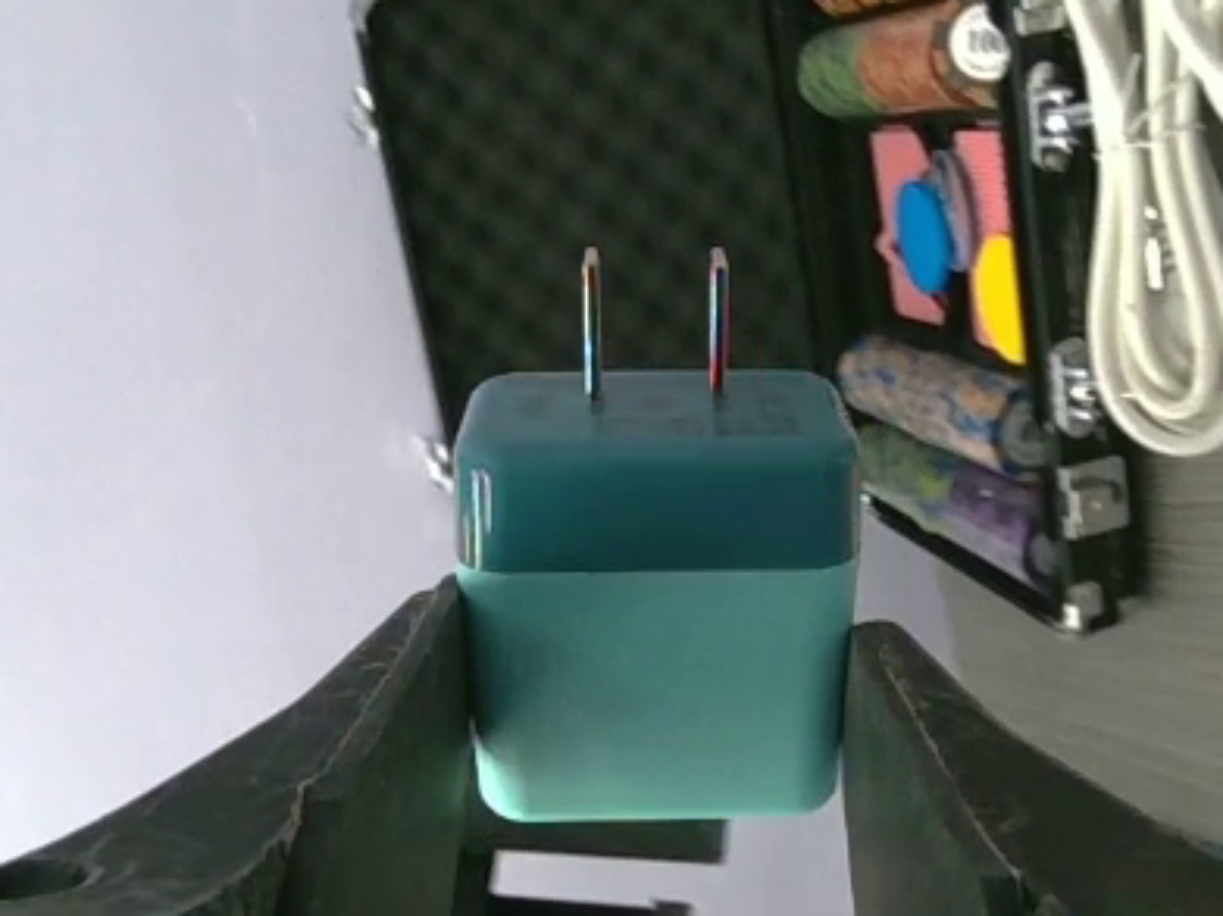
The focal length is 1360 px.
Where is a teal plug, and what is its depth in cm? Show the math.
Position in the image: (649, 483)
Edge pixels: (461, 536), (855, 536)
Size in the image = 855 − 461 = 394 px
Real size ≈ 3.9 cm
Distance from the camera = focal length × real size ÷ size in the image = 1360 × 3.9 ÷ 394 = 13.5 cm
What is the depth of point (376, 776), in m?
0.10
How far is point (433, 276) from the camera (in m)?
0.68
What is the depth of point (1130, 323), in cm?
42.3
